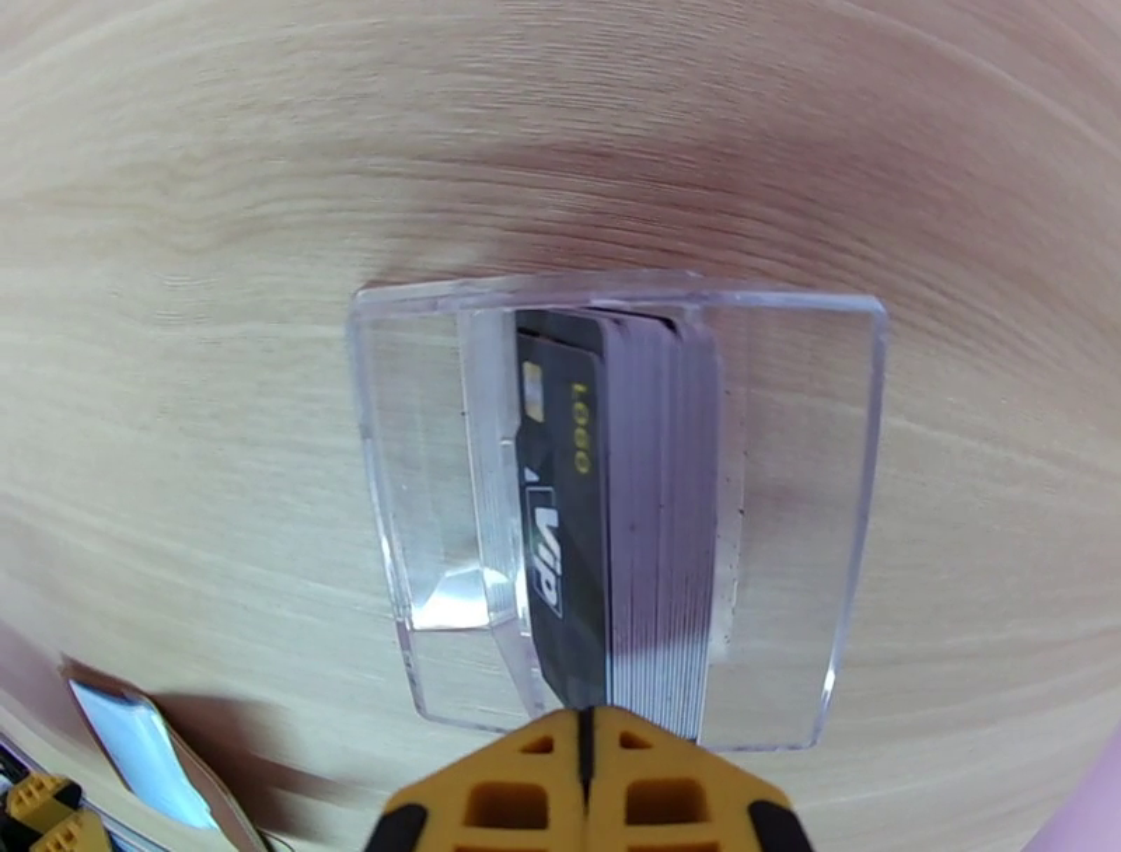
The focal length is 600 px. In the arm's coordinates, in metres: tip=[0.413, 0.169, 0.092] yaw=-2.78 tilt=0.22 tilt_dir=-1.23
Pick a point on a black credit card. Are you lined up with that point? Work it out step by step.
Black credit card: pixel (562, 460)
Where the gripper would land: (593, 675)
Error right in the image: about -0.005 m
Error up in the image: about 0.038 m
Image right, in the arm's axes = (cos(yaw), sin(yaw)) = (cos(-2.78), sin(-2.78)) = (-0.935, -0.354)
Image up, in the arm's axes = (-sin(yaw), cos(yaw)) = (0.354, -0.935)
Move = error right * image right + error up * image up = -0.005 * (-0.935, -0.354) + 0.038 * (0.354, -0.935) = (0.018, -0.034) m
New position = tip + move = (0.413, 0.169) + (0.018, -0.034) = (0.431, 0.135) m
Distance to move = sqrt(0.018^2 + (-0.034)^2) = 0.038 m
Lined up (within 0.02 m)? 0.038 >= 0.02, so no
